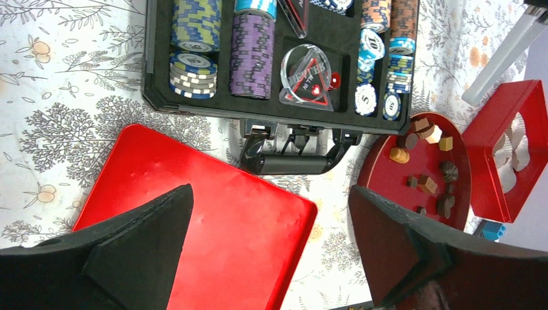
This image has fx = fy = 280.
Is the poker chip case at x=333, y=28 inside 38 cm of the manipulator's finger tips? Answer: Yes
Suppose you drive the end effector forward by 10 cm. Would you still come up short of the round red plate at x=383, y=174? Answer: Yes
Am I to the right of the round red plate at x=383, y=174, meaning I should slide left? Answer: No
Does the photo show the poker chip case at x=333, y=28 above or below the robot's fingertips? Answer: Above
